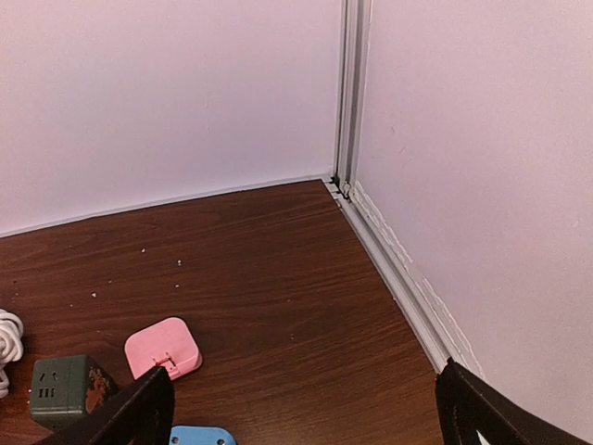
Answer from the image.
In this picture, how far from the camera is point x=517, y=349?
21 cm.
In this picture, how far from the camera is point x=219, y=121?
43 cm.
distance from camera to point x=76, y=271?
33 cm.
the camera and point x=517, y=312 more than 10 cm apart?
Yes.
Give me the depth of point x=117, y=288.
31 cm.
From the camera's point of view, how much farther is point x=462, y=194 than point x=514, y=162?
7 cm.
